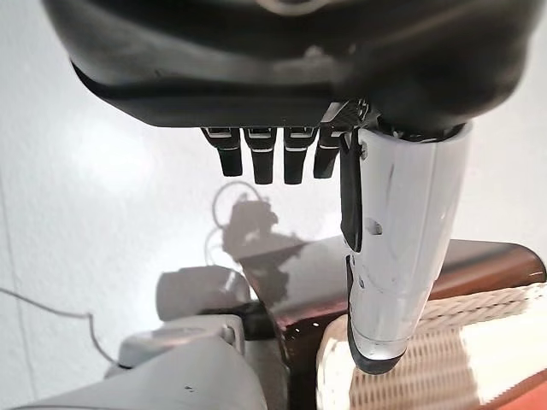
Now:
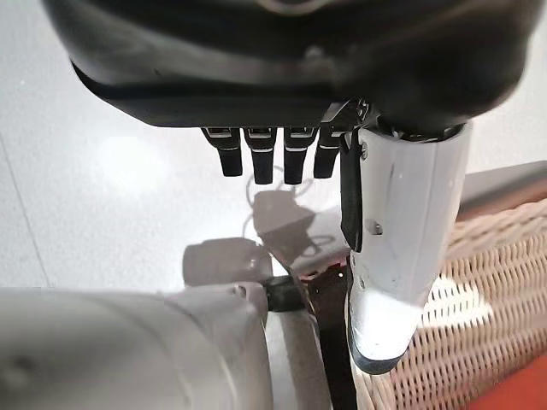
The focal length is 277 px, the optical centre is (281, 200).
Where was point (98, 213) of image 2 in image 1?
[80, 212]
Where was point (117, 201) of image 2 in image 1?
[102, 203]
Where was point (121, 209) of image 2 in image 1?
[105, 212]
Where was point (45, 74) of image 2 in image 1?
[52, 65]
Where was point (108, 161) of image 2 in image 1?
[101, 161]
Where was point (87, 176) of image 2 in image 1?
[76, 173]
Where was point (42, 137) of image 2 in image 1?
[36, 126]
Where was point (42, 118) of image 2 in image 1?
[40, 107]
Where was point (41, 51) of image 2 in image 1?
[52, 41]
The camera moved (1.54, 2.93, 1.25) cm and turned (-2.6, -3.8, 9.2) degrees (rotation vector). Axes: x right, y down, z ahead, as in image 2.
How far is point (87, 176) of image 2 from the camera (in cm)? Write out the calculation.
Match in image 1: (76, 173)
Lens distortion: small
Without the rotation = (76, 173) rotated by (2.6, 3.8, -9.2) degrees = (100, 192)
Shift in y = 192 - 176 = 16 px
Pixels from centre = 192 - 200 = -8 px
Depth = (focal length × move down - pixels from centre × move ahead) / shift = (277 × 2.93 - (-8) × 1.25) / 16 = (811.61 - (-10)) / 16 = 821.61 / 16 = 51.4 cm
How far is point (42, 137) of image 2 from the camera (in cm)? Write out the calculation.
Match in image 1: (36, 126)
Lens distortion: small
Without the rotation = (36, 126) rotated by (2.6, 3.8, -9.2) degrees = (56, 154)
Shift in y = 154 - 137 = 17 px
Pixels from centre = 154 - 200 = -46 px
Depth = (focal length × move down - pixels from centre × move ahead) / shift = (277 × 2.93 - (-46) × 1.25) / 17 = (811.61 - (-57.5)) / 17 = 869.11 / 17 = 51.1 cm
